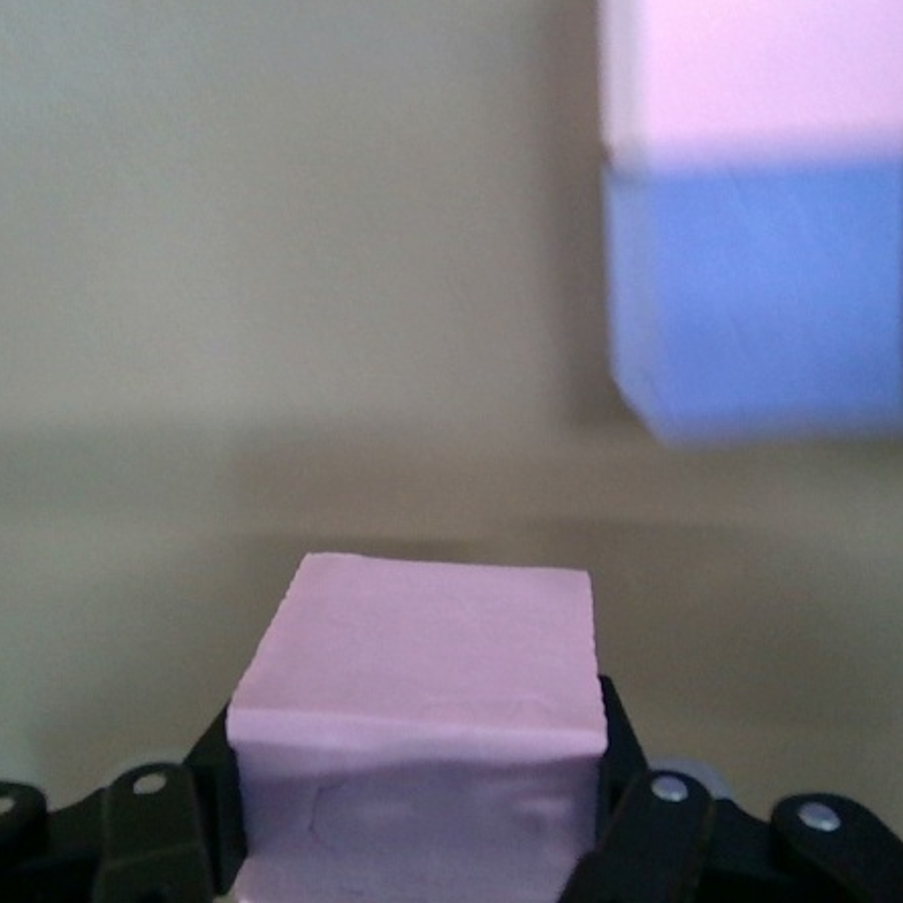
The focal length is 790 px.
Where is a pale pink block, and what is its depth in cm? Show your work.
Pixel: (418, 717)
Edges: (229, 734), (604, 734)
Size in the image = 604 - 229 = 375 px
Actual size ~ 6.0 cm
Distance = focal length * actual size / size in the image = 790 * 6.0 / 375 = 12.6 cm
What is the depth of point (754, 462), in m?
0.253
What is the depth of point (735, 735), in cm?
28.5
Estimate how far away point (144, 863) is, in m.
0.089
